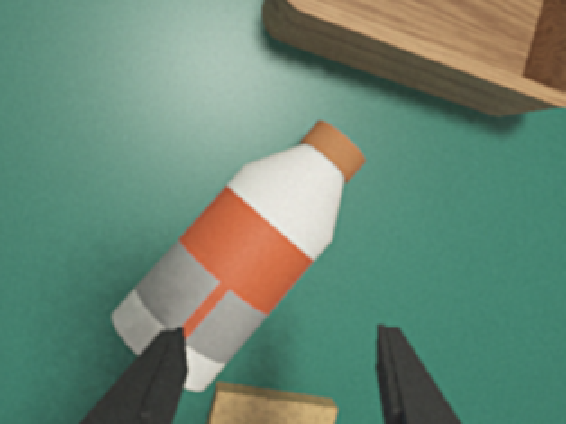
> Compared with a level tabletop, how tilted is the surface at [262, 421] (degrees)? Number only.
0
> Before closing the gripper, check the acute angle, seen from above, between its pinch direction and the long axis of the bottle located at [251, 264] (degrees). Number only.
47
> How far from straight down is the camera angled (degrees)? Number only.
11
